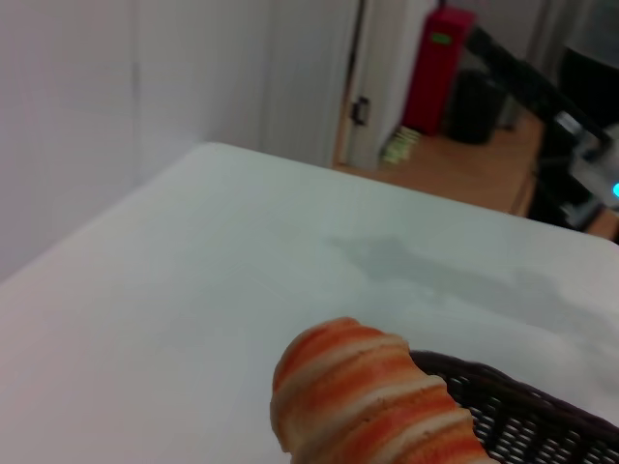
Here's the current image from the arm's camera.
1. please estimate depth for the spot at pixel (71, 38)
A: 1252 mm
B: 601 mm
B: 601 mm
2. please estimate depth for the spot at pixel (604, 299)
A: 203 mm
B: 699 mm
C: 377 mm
B: 699 mm
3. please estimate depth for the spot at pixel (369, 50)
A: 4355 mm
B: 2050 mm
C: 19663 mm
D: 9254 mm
B: 2050 mm
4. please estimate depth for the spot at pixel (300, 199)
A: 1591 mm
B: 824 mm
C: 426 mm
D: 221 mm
B: 824 mm
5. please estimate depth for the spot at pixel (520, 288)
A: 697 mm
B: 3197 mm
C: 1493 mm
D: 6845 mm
A: 697 mm
